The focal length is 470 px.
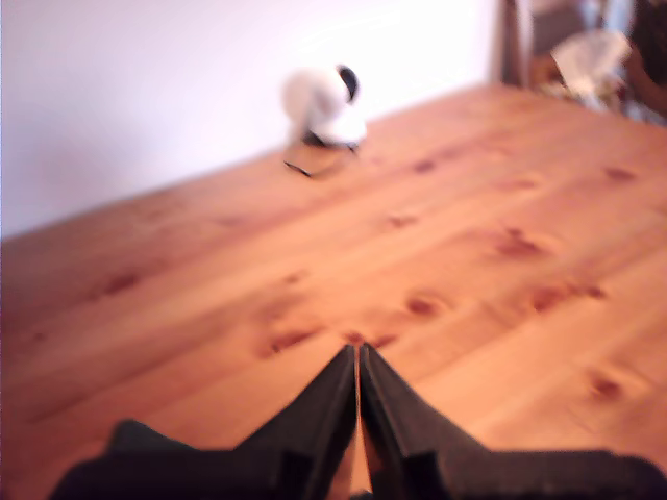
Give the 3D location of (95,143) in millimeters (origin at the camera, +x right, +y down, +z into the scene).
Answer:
(-346, -161, 656)

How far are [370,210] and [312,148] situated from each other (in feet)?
0.787

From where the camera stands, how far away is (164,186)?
2.388ft

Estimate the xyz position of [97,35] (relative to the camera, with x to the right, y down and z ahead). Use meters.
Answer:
(-0.314, -0.284, 0.599)

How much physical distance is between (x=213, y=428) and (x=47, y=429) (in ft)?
0.458

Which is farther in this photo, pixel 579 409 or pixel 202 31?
pixel 202 31

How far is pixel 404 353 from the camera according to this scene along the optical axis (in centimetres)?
38.8

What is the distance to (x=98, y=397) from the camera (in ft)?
1.302

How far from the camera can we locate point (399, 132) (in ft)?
2.566

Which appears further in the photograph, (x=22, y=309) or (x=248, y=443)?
(x=22, y=309)

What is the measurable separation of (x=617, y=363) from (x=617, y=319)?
0.169 feet

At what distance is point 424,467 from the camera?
0.060m

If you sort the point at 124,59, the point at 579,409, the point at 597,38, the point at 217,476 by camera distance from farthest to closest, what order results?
the point at 597,38 → the point at 124,59 → the point at 579,409 → the point at 217,476

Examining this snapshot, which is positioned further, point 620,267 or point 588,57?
point 588,57

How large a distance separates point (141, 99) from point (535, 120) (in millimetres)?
591

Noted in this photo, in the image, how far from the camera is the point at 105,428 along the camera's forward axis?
0.370 metres

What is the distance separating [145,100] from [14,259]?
0.892 ft

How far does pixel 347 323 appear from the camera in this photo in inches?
16.83

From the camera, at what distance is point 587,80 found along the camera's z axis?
0.903m

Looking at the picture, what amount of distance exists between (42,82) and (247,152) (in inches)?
11.26

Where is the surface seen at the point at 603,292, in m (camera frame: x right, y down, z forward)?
(0.227, 0.029, 0.416)

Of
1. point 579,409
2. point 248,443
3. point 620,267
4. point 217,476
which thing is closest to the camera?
point 217,476

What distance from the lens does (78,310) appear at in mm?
502
